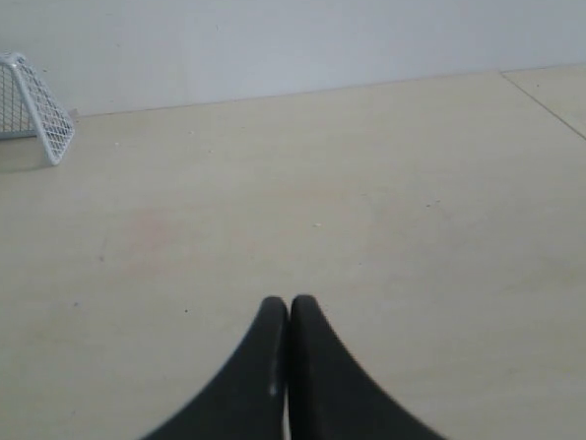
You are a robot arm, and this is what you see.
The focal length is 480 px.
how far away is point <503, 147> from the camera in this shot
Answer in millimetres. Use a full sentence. Seen from the camera, point <503, 147> lies at a depth of 511 mm.
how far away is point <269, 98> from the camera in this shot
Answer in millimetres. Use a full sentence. Seen from the camera, point <269, 98> lies at a depth of 682 mm.
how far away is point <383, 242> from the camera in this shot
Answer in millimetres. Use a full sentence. Seen from the camera, point <383, 242> lies at a depth of 401 mm.
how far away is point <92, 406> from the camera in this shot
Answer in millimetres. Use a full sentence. Seen from the camera, point <92, 406> lies at a depth of 297 mm.
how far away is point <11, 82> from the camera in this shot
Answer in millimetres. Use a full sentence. Seen from the camera, point <11, 82> lies at a depth of 610 mm.
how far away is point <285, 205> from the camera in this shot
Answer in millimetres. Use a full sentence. Seen from the camera, point <285, 205> lies at a depth of 459 mm.
